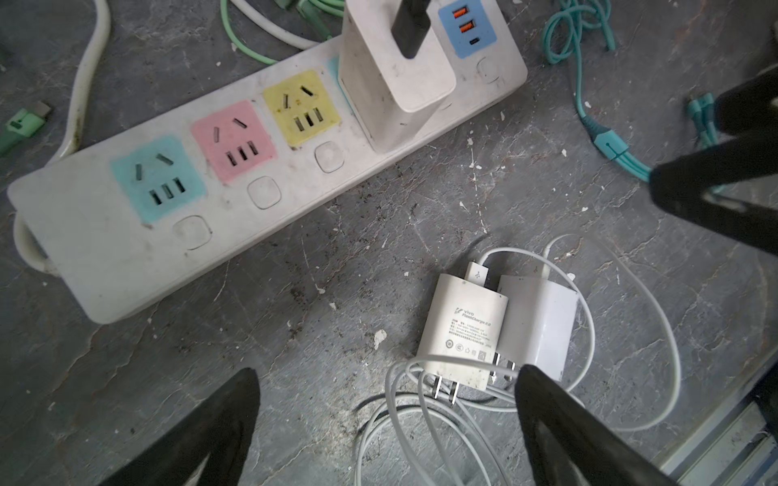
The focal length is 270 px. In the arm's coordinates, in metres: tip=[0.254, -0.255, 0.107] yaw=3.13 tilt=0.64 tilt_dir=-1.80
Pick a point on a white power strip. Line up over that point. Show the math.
White power strip: pixel (106, 235)
Spot straight below the gripper: (364, 332)
Offset right in the picture ≈ -0.135 m
Offset up in the picture ≈ 0.055 m
Picture right, in the arm's axes = (cos(yaw), sin(yaw)) = (cos(3.13), sin(3.13)) = (-1.000, 0.012)
Picture up, in the arm's axes = (-sin(yaw), cos(yaw)) = (-0.012, -1.000)
Move = offset right × picture right + offset up × picture up = -0.135 × (-1.000, 0.012) + 0.055 × (-0.012, -1.000) = (0.134, -0.057) m
Goal = tip + move = (0.254, -0.255) + (0.134, -0.057) = (0.388, -0.312) m
Length of the move = √(0.134² + (-0.057)²) = 0.146 m
Lined up before moving (within 0.02 m)? 0.146 ≥ 0.02, so no
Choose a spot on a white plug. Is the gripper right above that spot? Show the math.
White plug: pixel (396, 75)
Spot straight below the gripper: (364, 332)
Offset right in the picture ≈ 0.006 m
Offset up in the picture ≈ 0.114 m
Picture right, in the arm's axes = (cos(yaw), sin(yaw)) = (cos(3.13), sin(3.13)) = (-1.000, 0.012)
Picture up, in the arm's axes = (-sin(yaw), cos(yaw)) = (-0.012, -1.000)
Move = offset right × picture right + offset up × picture up = 0.006 × (-1.000, 0.012) + 0.114 × (-0.012, -1.000) = (-0.007, -0.114) m
Goal = tip + move = (0.254, -0.255) + (-0.007, -0.114) = (0.247, -0.369) m
Length of the move = √((-0.007)² + (-0.114)²) = 0.114 m
Lined up (within 0.02 m)? 0.114 ≥ 0.02, so no
